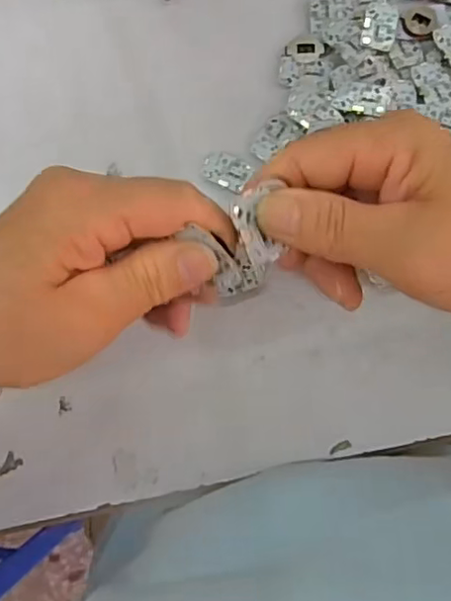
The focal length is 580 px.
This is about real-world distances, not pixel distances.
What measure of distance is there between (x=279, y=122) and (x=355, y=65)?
0.052m

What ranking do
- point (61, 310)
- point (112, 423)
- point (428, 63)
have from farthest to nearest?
point (112, 423), point (428, 63), point (61, 310)

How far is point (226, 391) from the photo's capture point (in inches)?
13.25

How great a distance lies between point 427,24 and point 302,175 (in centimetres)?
16.4

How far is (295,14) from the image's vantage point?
318 millimetres

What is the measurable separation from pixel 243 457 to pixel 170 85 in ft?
0.702

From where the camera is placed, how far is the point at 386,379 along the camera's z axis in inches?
13.14

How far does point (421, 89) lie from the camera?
1.010 ft

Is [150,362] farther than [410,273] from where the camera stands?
Yes

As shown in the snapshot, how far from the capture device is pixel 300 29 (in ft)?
1.040

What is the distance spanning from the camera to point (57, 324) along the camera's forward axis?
0.638 ft

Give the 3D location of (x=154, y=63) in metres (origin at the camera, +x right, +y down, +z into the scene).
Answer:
(-0.042, -0.139, 0.325)

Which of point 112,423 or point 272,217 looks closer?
point 272,217

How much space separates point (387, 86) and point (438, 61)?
31mm

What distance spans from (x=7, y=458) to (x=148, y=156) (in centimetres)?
19.2

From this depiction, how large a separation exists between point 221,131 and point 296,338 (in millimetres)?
125

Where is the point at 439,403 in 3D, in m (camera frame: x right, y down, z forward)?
(0.114, 0.053, 0.331)

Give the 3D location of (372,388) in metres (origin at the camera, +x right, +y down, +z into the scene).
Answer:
(0.080, 0.046, 0.335)

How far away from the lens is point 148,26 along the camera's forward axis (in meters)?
0.324

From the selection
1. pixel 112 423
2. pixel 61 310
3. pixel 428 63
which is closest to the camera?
pixel 61 310

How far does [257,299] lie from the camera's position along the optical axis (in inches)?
13.05

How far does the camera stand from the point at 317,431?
338 mm

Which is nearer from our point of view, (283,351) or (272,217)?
(272,217)
